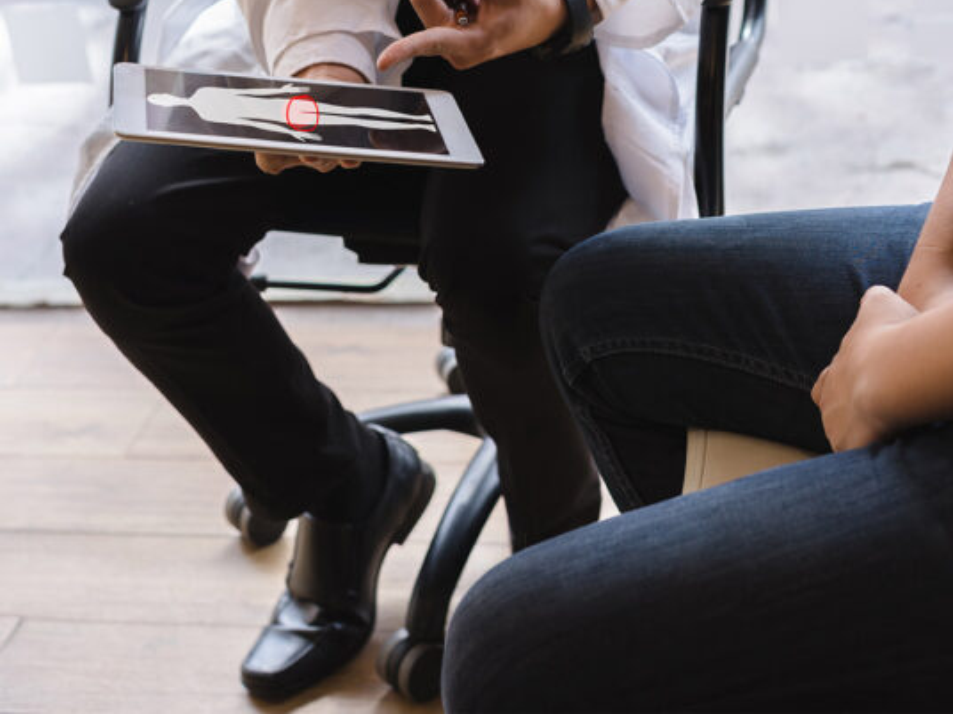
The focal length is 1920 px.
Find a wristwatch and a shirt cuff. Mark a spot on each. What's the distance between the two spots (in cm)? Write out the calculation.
Wristwatch: at (575, 16), depth ≈ 128.0 cm
Shirt cuff: at (328, 54), depth ≈ 130.9 cm
Gap across the image ≈ 17.0 cm
Depth gap = 130.9 - 128.0 = 2.9 cm
Distance = √(gap across the image² + depth gap²) = √(17.0² + 2.9²) = 17.2 cm
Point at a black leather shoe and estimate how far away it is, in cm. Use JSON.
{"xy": [336, 585], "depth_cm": 146.1}
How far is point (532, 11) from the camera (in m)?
1.26
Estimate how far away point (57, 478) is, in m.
1.71
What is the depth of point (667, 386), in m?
1.15
